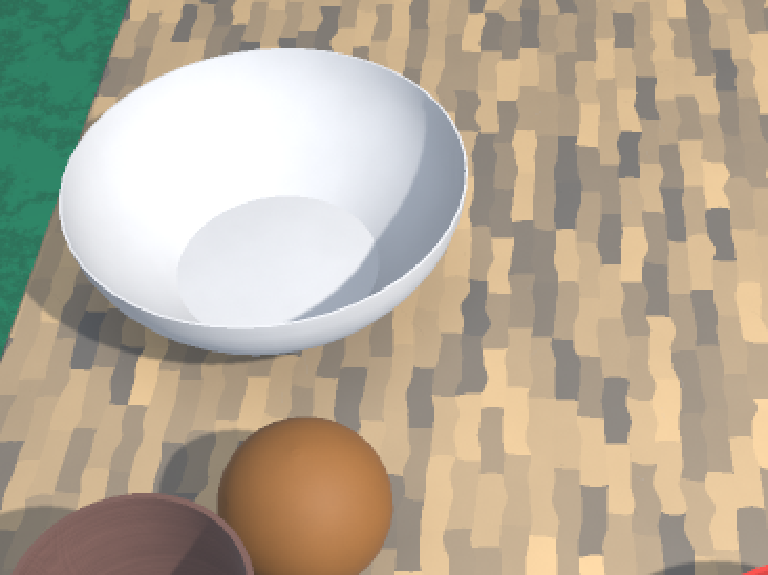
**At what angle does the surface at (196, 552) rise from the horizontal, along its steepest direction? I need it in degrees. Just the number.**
89

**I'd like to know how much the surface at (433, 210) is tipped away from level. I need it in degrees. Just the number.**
52

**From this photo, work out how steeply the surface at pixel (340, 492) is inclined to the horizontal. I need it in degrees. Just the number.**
38

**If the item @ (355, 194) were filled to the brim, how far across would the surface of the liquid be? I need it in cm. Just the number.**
19.5

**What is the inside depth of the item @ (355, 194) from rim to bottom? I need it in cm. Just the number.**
6.3

